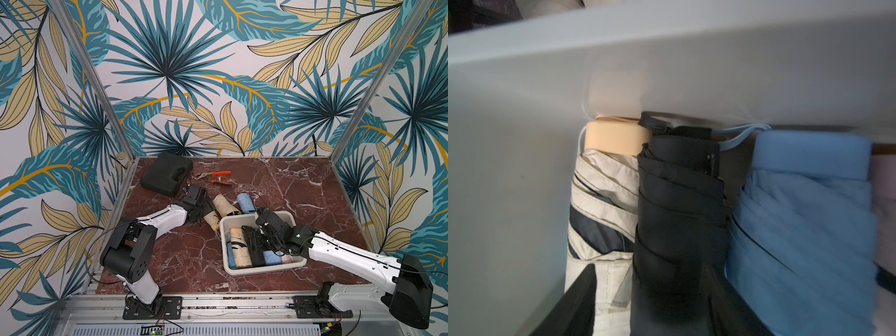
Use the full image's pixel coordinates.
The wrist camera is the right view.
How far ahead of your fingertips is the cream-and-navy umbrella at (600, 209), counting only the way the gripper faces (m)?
approx. 0.043m
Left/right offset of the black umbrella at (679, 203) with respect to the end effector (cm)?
right by 1.5cm
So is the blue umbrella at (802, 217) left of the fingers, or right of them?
right
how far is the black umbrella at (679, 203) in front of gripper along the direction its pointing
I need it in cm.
approx. 2.1cm
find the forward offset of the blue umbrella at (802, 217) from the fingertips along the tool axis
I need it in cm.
approx. 1.6cm
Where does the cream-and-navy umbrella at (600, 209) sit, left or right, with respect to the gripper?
left
